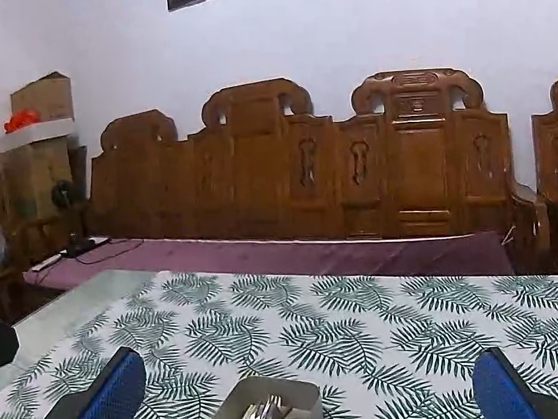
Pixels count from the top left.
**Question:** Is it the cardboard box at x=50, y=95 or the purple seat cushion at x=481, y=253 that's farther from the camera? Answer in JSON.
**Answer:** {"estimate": "cardboard box"}

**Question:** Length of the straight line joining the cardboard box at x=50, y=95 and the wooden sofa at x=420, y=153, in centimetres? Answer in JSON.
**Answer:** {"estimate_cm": 207.4}

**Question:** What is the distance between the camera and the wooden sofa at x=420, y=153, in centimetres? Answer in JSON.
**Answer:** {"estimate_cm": 151.7}

